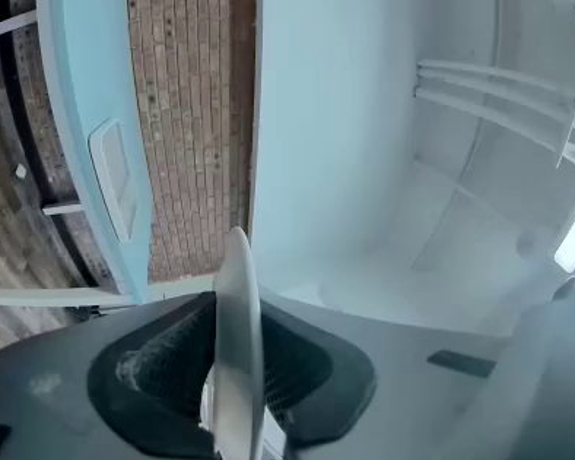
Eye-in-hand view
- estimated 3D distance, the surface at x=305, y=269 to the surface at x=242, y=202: 107 centimetres
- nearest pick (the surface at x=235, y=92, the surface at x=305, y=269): The surface at x=235, y=92
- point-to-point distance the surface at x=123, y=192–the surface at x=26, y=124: 99 centimetres
